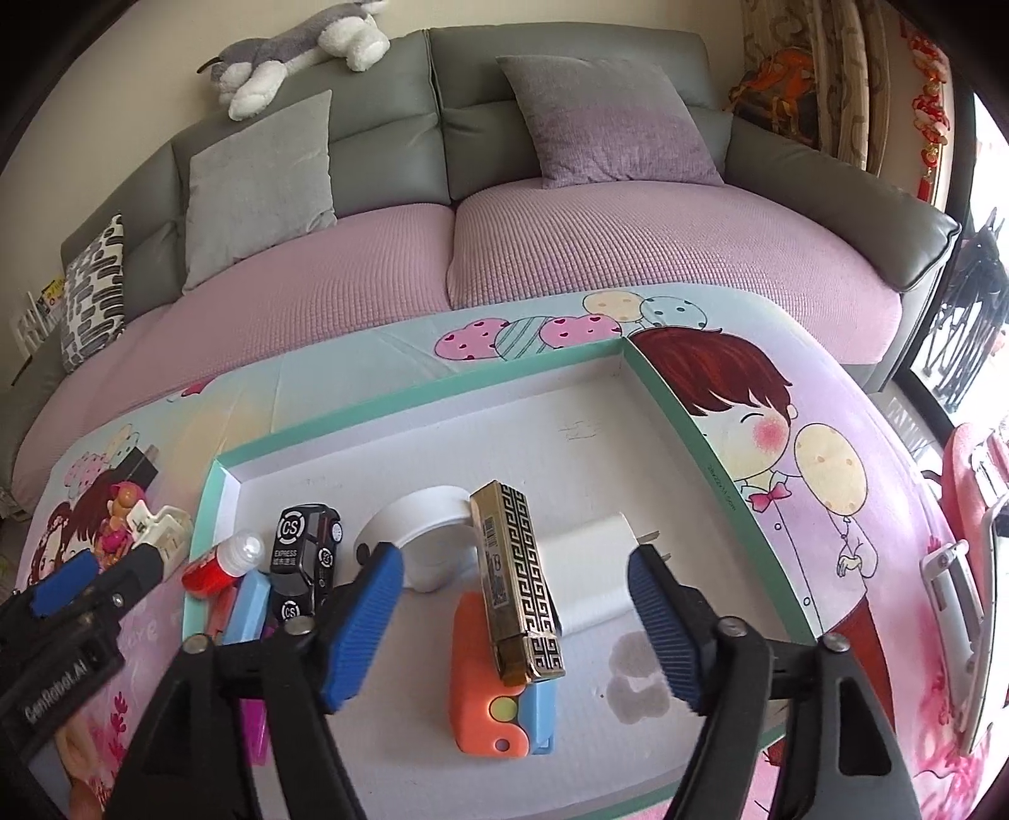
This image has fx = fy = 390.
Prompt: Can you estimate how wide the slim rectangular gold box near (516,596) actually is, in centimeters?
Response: Looks like 2.3 cm.

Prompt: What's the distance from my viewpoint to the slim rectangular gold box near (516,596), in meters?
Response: I'd estimate 0.126 m.

